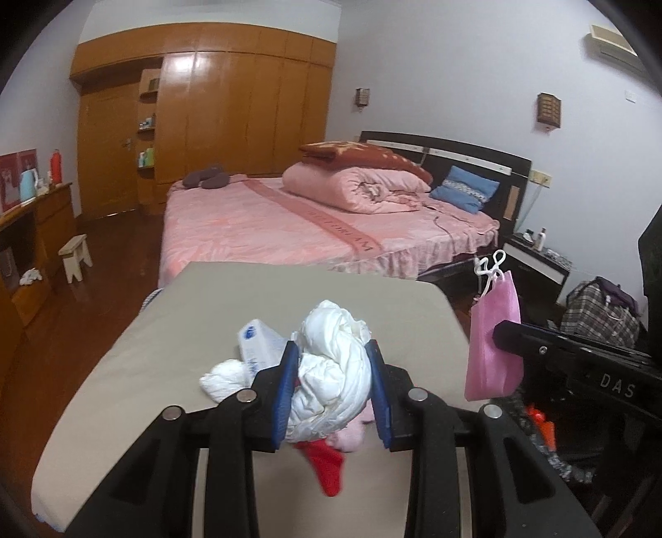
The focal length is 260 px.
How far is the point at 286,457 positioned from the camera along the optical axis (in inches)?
7.90

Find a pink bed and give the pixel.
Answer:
(297,224)

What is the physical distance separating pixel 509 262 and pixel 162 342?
1.683 metres

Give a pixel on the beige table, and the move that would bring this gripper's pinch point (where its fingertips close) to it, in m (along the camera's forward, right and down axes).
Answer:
(231, 299), offset (0.285, -0.172, -0.005)

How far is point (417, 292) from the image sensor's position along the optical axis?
50.2cm

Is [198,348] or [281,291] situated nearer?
[198,348]

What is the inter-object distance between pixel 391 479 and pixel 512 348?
0.172 meters

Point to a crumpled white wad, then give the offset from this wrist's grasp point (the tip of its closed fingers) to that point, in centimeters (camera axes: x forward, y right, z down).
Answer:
(332, 372), offset (-3.4, 0.1, 0.1)

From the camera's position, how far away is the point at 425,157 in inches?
77.09

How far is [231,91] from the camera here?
87.28 inches

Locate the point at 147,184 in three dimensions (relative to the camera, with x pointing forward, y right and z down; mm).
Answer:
(2354, -2267, -1199)

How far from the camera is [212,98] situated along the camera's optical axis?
84.29 inches

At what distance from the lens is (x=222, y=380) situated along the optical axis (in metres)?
0.230

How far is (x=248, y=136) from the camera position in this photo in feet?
8.698

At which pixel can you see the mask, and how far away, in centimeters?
(486, 370), 13.5 centimeters

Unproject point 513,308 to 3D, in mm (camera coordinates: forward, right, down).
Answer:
(134, 119, 17)

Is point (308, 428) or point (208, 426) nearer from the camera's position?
point (208, 426)

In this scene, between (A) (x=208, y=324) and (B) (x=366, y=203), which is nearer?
(A) (x=208, y=324)

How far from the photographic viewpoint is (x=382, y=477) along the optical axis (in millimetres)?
187

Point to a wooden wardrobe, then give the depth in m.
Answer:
(231,107), 2.338 m

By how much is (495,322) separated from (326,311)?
0.371ft

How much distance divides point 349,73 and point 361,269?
310.0 cm
